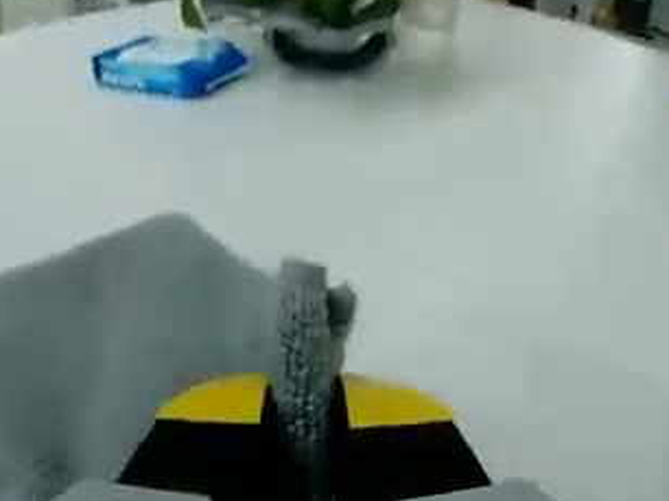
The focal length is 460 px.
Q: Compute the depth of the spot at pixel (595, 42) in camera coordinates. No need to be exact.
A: The spot at pixel (595, 42) sits about 1.10 m away.
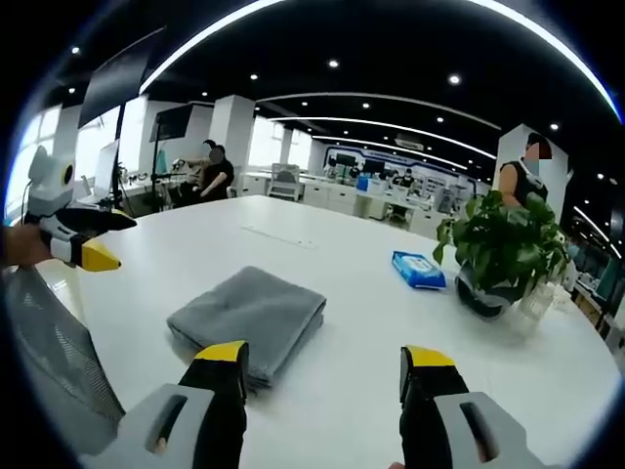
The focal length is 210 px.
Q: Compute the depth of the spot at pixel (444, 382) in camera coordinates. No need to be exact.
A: The spot at pixel (444, 382) sits about 0.06 m away.
